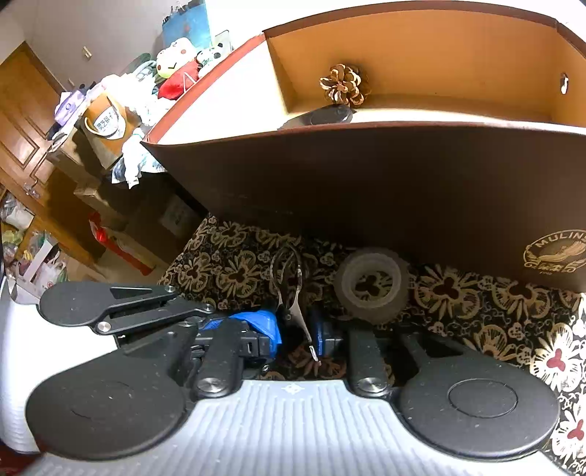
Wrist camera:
The distance from the camera to pixel (x=189, y=149) is 131mm.
The distance from the camera to pixel (x=132, y=234) is 1008mm.
The distance from the camera to pixel (x=122, y=375) is 50mm.
The distance from the camera to pixel (x=471, y=106) is 205mm.
The distance from the camera to pixel (x=249, y=175) is 136mm.
